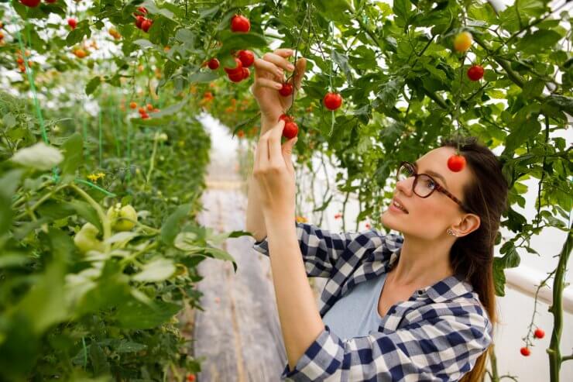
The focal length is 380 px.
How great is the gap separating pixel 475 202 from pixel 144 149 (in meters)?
2.04

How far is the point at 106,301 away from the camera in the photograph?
26 cm

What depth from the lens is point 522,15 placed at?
609 mm

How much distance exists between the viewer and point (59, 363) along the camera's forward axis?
0.58 meters

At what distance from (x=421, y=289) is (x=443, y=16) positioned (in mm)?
598

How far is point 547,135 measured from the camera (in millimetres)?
731

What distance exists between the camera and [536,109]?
604mm

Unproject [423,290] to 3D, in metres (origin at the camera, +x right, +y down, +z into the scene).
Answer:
(0.32, 0.24, 0.89)

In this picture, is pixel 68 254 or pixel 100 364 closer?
pixel 68 254

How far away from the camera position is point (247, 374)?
6.37 feet

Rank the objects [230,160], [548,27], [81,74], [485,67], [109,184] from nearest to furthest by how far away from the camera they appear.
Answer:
[548,27], [485,67], [109,184], [81,74], [230,160]

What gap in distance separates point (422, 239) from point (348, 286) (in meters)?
0.26

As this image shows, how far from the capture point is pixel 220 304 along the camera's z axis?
8.40 feet

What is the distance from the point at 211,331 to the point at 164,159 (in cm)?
109

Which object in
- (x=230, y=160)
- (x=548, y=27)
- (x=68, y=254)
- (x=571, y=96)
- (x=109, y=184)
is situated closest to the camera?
(x=68, y=254)

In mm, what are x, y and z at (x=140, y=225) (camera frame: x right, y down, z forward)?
(-149, 36, 388)

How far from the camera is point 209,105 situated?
11.2 ft

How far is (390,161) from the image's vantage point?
1152 mm

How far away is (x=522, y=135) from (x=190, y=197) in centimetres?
225

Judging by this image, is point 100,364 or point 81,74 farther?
point 81,74

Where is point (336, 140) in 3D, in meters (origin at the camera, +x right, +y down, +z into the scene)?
(0.12, -0.12, 0.91)

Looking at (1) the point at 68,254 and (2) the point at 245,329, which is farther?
(2) the point at 245,329

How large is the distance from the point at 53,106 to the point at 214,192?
3317 mm
